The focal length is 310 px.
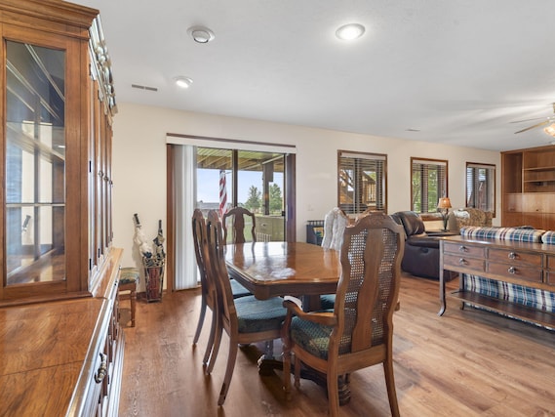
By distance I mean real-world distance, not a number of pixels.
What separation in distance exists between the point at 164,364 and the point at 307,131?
4139 mm

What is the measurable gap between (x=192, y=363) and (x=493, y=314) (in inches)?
120

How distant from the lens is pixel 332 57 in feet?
8.88

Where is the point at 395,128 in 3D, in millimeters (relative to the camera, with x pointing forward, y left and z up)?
(5376, -2091, 1413)

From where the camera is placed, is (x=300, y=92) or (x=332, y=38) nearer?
(x=332, y=38)

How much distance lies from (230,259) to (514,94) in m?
3.79

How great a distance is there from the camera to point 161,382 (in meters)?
2.10

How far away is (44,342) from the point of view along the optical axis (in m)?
0.94

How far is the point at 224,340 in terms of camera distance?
110 inches

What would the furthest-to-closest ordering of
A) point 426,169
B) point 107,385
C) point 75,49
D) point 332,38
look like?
point 426,169 → point 332,38 → point 107,385 → point 75,49

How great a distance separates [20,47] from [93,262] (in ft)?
3.03

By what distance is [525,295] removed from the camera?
2867 mm

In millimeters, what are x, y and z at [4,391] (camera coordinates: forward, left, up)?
(697, 597, -400)

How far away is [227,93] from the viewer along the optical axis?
3649 mm

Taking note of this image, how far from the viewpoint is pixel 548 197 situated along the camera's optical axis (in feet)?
22.2

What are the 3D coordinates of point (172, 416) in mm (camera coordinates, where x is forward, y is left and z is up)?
(1757, 590, -1170)

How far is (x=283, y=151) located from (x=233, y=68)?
217 cm

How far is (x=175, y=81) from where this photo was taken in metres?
3.29

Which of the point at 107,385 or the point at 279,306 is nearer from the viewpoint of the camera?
the point at 107,385

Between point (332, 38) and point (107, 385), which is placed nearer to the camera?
point (107, 385)

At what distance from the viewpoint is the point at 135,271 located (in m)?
3.23

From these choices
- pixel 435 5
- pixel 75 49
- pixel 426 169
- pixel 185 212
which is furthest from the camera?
pixel 426 169

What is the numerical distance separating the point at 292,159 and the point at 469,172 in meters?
4.85
